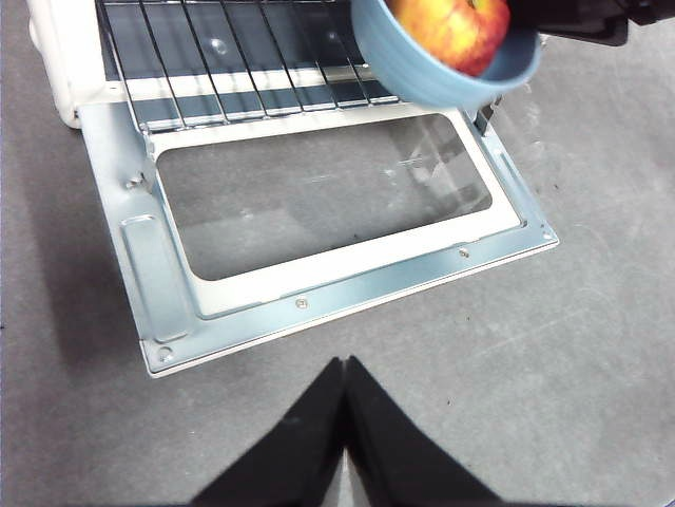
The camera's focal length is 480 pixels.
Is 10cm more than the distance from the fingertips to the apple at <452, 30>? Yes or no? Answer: no
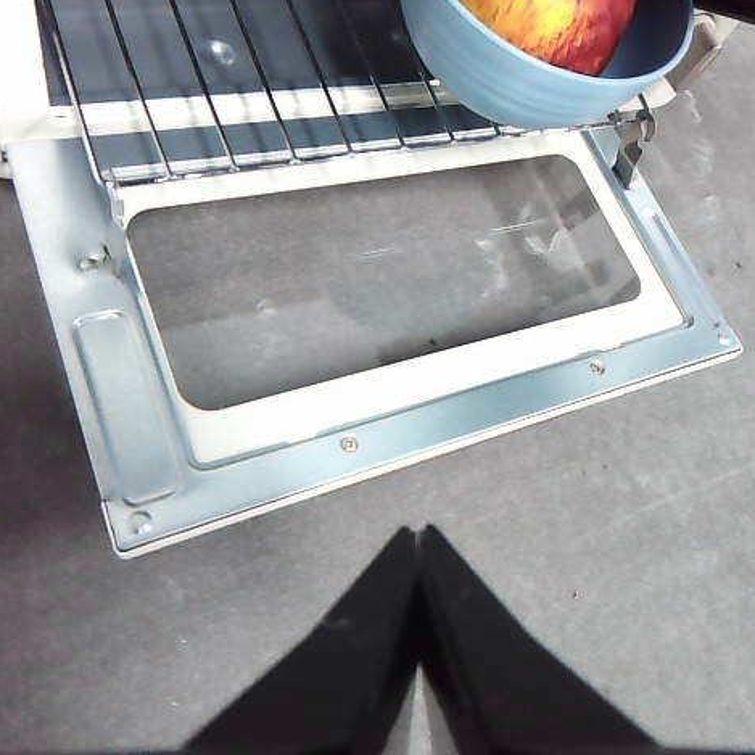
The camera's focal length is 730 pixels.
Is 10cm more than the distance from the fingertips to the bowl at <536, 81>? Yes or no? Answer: no
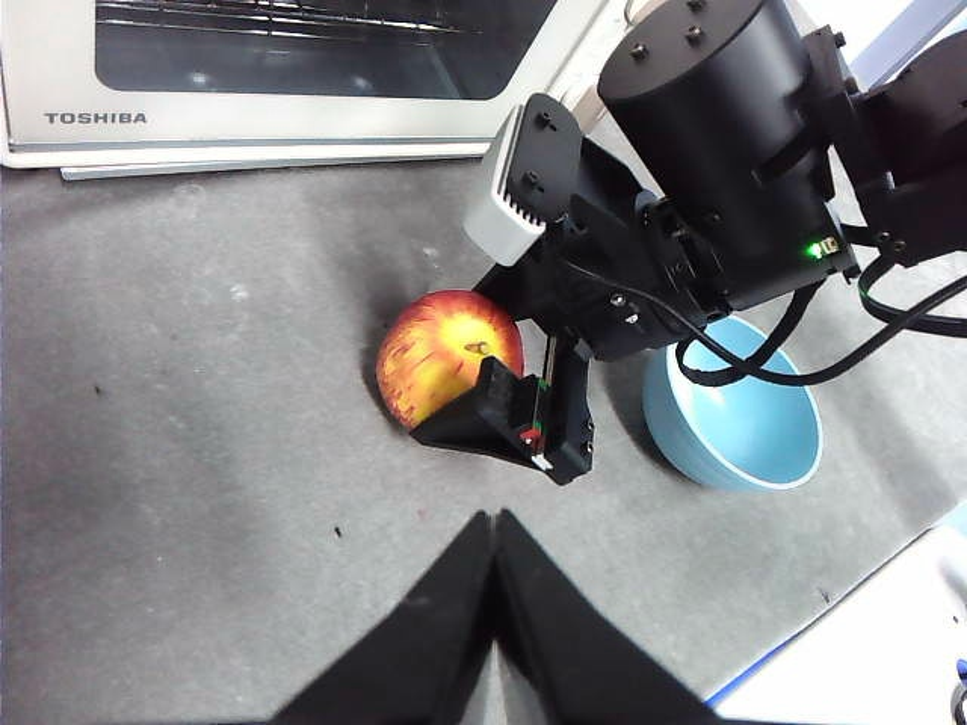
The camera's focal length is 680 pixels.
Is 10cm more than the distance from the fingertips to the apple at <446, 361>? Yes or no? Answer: no
